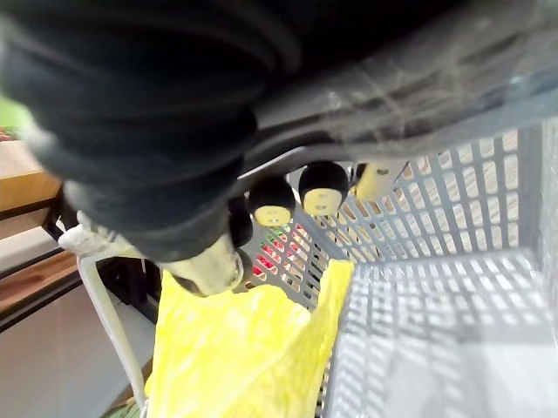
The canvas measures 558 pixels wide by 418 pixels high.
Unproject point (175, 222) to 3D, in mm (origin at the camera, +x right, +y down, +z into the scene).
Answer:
(-24, 1, 65)

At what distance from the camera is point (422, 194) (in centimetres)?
27.0

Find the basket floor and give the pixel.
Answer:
[453,297]

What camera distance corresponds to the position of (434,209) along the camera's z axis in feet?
0.813

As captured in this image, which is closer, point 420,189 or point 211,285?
point 211,285

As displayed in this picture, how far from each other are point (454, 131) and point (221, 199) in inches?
2.43

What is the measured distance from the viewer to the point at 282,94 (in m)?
0.065

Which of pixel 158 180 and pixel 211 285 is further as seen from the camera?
pixel 211 285

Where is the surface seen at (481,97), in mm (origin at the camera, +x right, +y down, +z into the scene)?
(46, -27, 59)

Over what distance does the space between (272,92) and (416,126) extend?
3.8 cm

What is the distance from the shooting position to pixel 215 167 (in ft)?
0.203

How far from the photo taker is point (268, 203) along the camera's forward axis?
0.092 metres

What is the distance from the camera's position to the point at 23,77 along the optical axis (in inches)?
1.65

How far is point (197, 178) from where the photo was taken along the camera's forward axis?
0.061 meters

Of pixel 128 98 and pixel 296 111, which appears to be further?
pixel 296 111

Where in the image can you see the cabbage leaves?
(245, 349)

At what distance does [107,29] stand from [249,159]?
0.152ft

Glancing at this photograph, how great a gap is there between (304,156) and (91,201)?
2.36 inches

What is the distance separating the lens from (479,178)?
0.208m
